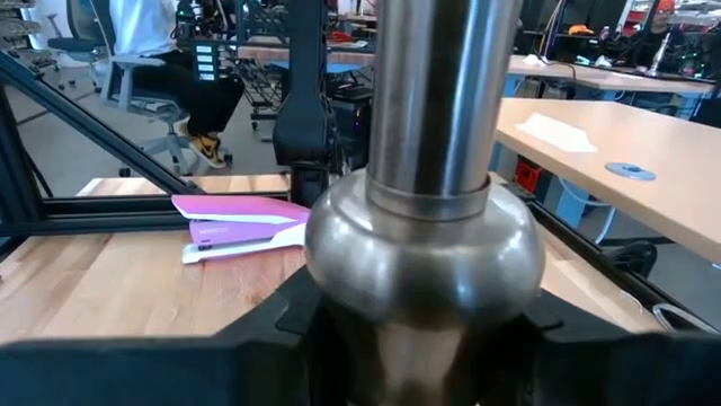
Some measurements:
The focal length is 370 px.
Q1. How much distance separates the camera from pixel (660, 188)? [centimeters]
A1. 56.7 centimeters

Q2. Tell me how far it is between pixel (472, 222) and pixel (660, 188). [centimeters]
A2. 67.7 centimeters

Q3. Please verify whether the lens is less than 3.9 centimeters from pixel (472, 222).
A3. No

